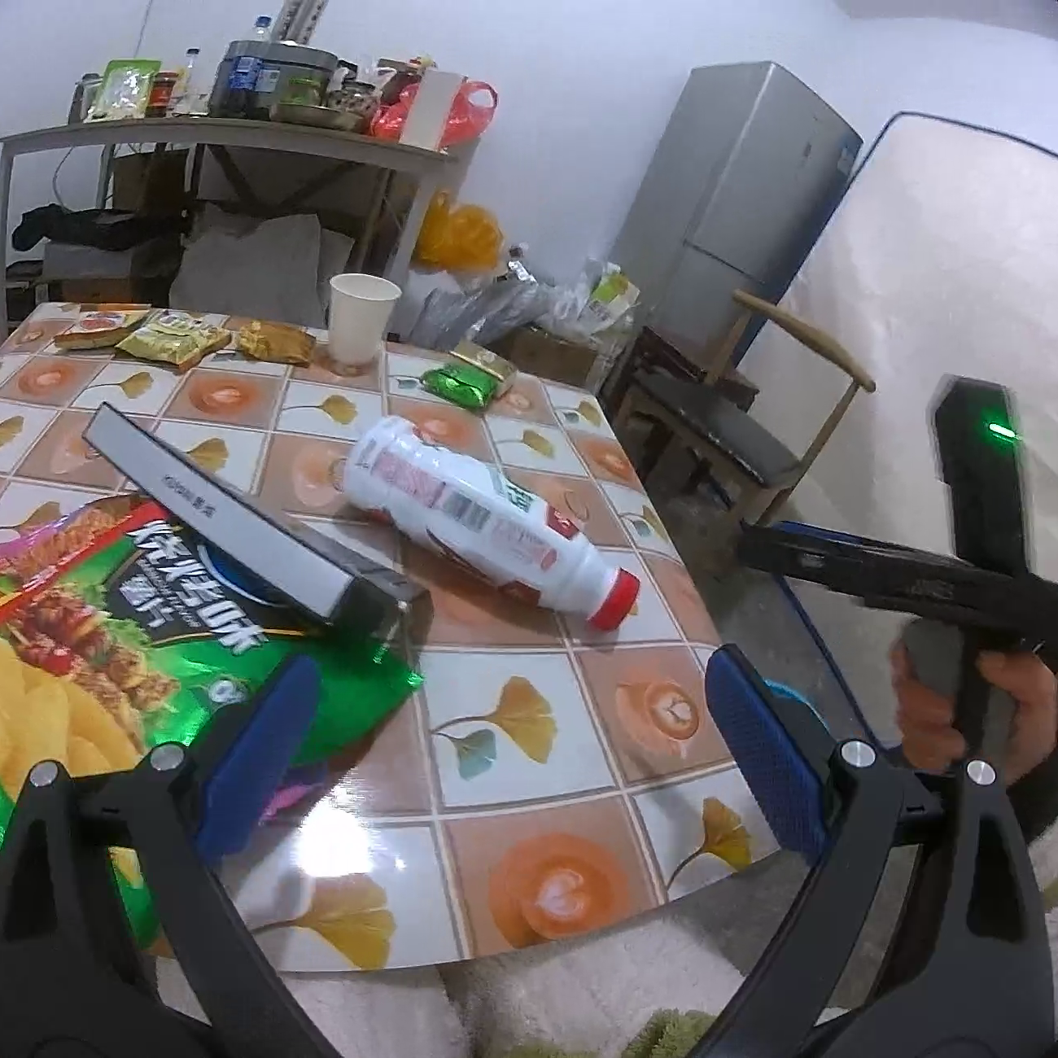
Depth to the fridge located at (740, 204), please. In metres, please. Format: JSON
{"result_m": 1.500}
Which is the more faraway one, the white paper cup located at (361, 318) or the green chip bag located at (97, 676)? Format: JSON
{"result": "white paper cup"}
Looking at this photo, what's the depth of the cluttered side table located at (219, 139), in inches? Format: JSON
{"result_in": 24.6}
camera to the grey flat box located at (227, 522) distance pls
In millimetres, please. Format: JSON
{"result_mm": 200}
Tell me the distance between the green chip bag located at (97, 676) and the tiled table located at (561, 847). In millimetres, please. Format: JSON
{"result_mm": 207}
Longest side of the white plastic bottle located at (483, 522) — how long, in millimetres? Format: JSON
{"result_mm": 198}
